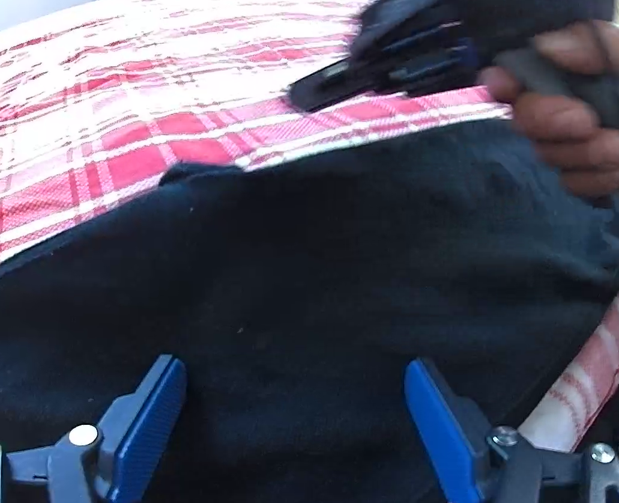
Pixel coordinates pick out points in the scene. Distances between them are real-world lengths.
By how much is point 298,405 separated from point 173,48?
1.389ft

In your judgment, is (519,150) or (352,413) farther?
(519,150)

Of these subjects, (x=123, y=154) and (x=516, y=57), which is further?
(x=123, y=154)

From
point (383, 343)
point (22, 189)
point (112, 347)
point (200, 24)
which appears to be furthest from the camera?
point (200, 24)

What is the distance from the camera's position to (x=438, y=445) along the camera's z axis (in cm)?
8.1

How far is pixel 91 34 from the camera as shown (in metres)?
0.470

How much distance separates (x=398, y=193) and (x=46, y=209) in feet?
0.604

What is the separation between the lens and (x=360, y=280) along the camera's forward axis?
147 mm

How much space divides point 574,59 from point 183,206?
0.170m

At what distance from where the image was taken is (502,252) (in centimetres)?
16.9

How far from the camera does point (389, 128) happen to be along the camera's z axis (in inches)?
9.79

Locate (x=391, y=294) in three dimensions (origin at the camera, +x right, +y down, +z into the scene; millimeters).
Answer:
(33, 17, 146)

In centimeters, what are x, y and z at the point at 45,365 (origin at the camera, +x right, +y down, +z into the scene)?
(-9.1, 3.9, 9.9)

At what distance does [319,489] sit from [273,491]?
14 millimetres

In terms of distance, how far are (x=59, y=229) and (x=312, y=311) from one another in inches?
5.13

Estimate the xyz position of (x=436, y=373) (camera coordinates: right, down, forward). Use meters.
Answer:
(0.038, 0.036, 0.100)

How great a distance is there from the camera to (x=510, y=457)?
0.061 metres

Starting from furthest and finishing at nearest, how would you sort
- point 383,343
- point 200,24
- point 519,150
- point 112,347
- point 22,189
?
point 200,24 > point 519,150 > point 22,189 > point 383,343 > point 112,347

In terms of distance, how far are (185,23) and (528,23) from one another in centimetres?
55.1

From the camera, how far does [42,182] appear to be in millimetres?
174

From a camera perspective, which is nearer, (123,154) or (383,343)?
(383,343)

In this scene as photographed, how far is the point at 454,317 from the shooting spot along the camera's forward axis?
0.143 meters

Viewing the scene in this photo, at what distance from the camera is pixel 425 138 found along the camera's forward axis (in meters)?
0.203
